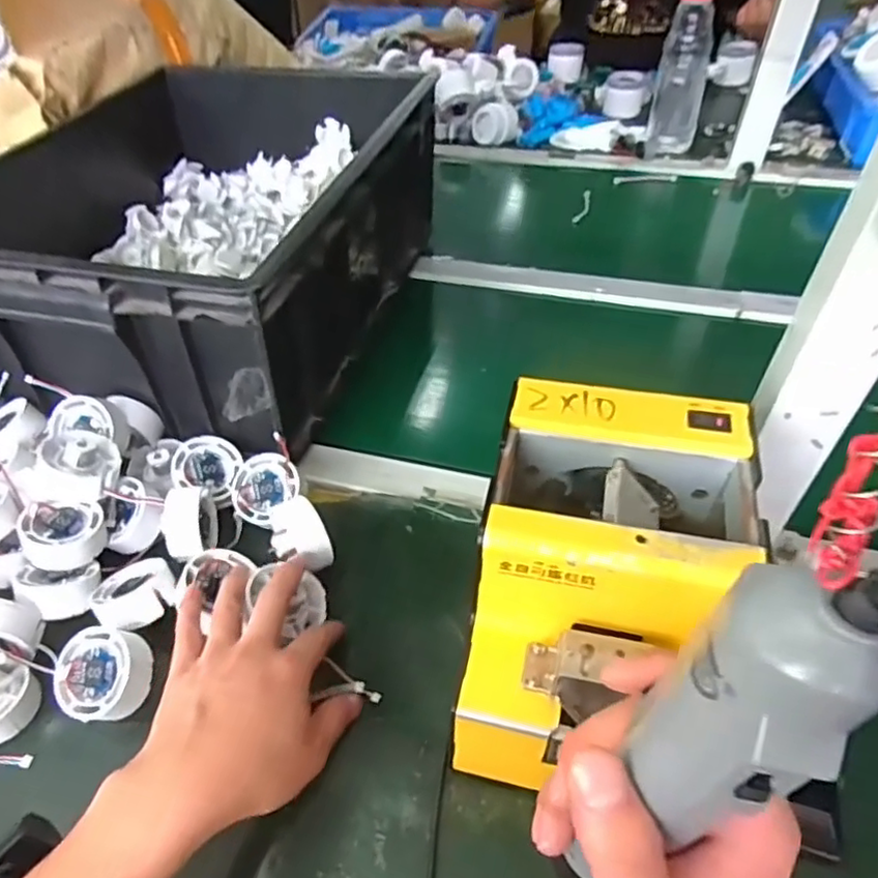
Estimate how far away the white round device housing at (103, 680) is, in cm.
40.9
